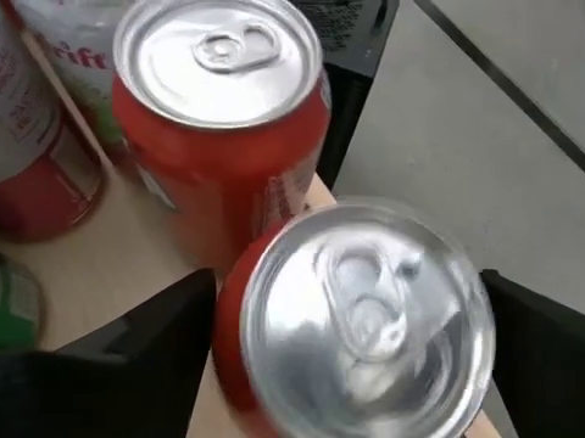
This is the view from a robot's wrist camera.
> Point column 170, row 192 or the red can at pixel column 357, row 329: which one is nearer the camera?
The red can at pixel column 357, row 329.
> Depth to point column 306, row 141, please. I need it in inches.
Approximately 4.5in.
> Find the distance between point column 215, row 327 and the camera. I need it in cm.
Approximately 9.2cm.
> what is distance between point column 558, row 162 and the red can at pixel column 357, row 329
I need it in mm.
Approximately 1613mm.
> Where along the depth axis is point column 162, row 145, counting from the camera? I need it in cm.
Approximately 10.7cm.
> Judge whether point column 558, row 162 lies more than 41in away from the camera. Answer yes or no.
Yes.
